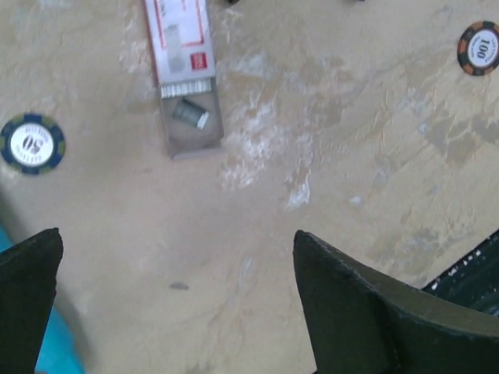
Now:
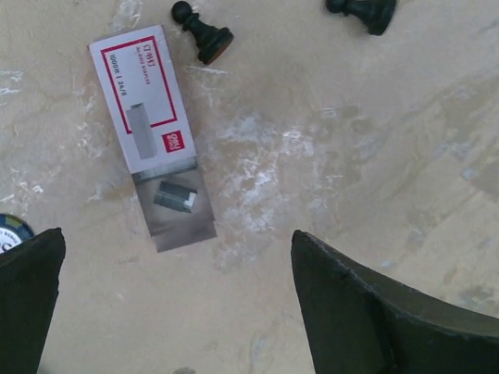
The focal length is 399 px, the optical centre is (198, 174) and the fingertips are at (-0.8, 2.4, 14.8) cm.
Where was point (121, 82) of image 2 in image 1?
[163, 5]
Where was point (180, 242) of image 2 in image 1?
[190, 157]
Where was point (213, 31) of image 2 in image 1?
out of view
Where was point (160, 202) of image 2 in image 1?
[178, 117]
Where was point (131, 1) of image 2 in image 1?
out of view
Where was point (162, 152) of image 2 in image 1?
[188, 69]
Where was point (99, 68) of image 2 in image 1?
out of view
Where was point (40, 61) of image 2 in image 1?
out of view
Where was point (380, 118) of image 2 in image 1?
[358, 71]
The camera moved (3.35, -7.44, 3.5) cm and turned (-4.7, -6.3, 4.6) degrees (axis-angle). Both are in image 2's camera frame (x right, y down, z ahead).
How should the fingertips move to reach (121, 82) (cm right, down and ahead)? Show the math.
Same point in image 1: (163, 5)
Lens distortion: small
Without the rotation = (163, 5) rotated by (4.7, 6.3, -4.6) degrees = (191, -32)
Disparity in y = -32 − 82 = -114 px
Pixels from centre = -32 − 174 = -206 px
Depth = (focal length × move down − pixels from centre × move ahead) / disparity = (399 × (-7.44) − (-206) × 3.5) / (-114) = (-2968.56 − (-721)) / (-114) = -2247.56 / (-114) = 19.7 cm
Right of the camera = (x − centre x) × depth / focal length = (121 − 198) × 19.7 / 399 = -3.8 cm
Down from the camera = (y − centre y) × depth / focal length = (82 − 174) × 19.7 / 399 = -4.5 cm
From the fingertips = (right, down, depth) − fingertips = (-3.8, -4.5, 19.7) − (-0.8, 2.4, 14.8) = (-3.0, -6.9, 4.9) cm
Between the fingers? no
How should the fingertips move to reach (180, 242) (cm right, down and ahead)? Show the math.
Same point in image 1: (190, 157)
Lens distortion: small
Without the rotation = (190, 157) rotated by (4.7, 6.3, -4.6) degrees = (231, 123)
Disparity in y = 123 − 242 = -119 px
Pixels from centre = 123 − 174 = -51 px
Depth = (focal length × move down − pixels from centre × move ahead) / disparity = (399 × (-7.44) − (-51) × 3.5) / (-119) = (-2968.56 − (-178.5)) / (-119) = -2790.06 / (-119) = 23.4 cm
Right of the camera = (x − centre x) × depth / focal length = (180 − 198) × 23.4 / 399 = -1.1 cm
Down from the camera = (y − centre y) × depth / focal length = (242 − 174) × 23.4 / 399 = 4.0 cm
From the fingertips = (right, down, depth) − fingertips = (-1.1, 4.0, 23.4) − (-0.8, 2.4, 14.8) = (-0.3, 1.6, 8.6) cm
Between the fingers? no
